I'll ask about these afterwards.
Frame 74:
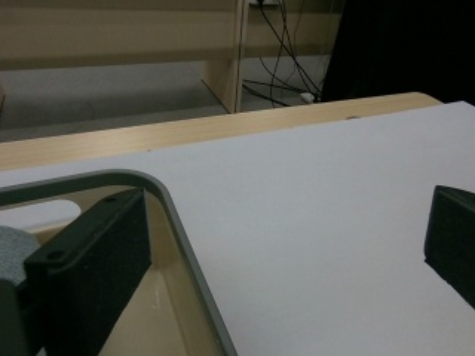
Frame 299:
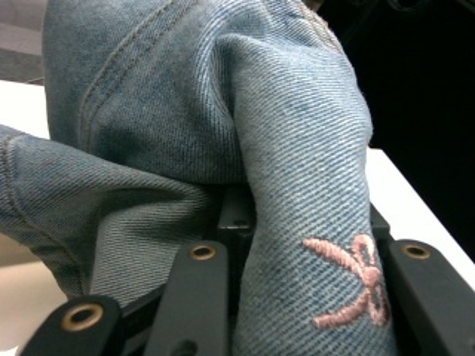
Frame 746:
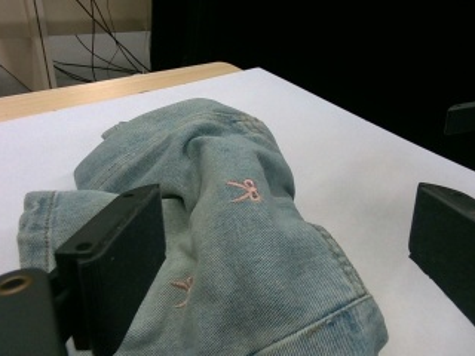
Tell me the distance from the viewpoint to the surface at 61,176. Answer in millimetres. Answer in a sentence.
The surface at 61,176 has a depth from the camera of 333 mm.
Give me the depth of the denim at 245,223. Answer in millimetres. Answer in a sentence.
The denim at 245,223 has a depth from the camera of 158 mm.
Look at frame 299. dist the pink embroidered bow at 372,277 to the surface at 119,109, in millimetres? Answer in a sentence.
The distance separating the pink embroidered bow at 372,277 and the surface at 119,109 is roughly 90 mm.
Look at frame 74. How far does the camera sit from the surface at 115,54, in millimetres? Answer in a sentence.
The distance between the lens and the surface at 115,54 is 1531 mm.
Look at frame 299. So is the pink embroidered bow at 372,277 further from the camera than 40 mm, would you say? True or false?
true
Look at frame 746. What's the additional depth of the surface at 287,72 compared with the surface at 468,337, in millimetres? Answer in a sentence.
The difference in camera distance, the surface at 287,72 minus the surface at 468,337, is 944 mm.
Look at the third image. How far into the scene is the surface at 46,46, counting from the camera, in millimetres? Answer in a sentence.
The camera sees the surface at 46,46 at a depth of 1542 mm.
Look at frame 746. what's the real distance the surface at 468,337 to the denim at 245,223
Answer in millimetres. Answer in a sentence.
The distance separating the surface at 468,337 and the denim at 245,223 is roughly 233 mm.
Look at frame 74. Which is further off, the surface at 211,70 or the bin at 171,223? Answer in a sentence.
From the camera's viewpoint, the farther of the surface at 211,70 and the bin at 171,223 is the surface at 211,70.
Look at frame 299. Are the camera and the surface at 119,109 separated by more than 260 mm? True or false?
false
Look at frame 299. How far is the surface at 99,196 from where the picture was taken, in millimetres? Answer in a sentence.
The range from the camera to the surface at 99,196 is 102 mm.
